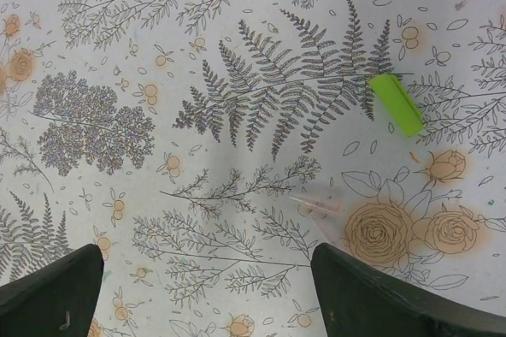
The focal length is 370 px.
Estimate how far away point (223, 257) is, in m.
0.276
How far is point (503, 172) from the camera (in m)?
0.210
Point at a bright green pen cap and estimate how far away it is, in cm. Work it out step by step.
Location: (396, 103)
Edges: (378, 74), (419, 134)
Apparent size = sqrt((419 - 378)^2 + (134 - 74)^2) = 73 px
Physical size ≈ 4.3 cm
Depth = focal length * physical size / apparent size = 370 * 4.3 / 73 = 21.8 cm
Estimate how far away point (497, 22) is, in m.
0.207
